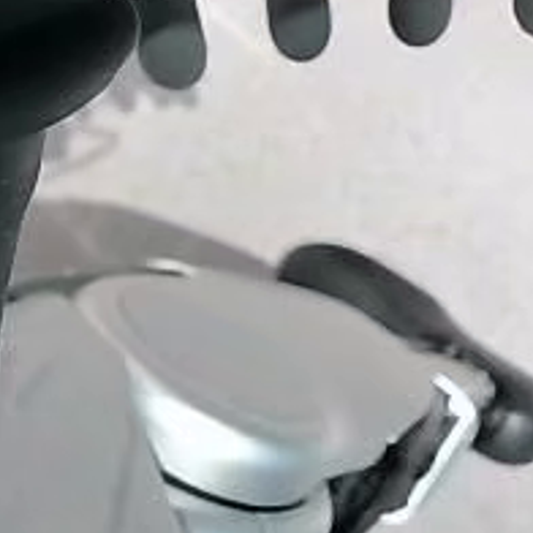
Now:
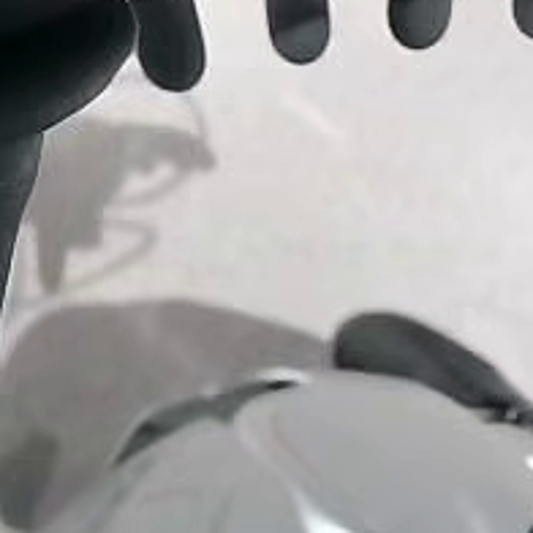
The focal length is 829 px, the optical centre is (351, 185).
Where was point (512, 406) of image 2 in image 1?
[452, 342]
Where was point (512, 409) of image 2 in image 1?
[452, 345]
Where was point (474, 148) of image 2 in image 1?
[433, 79]
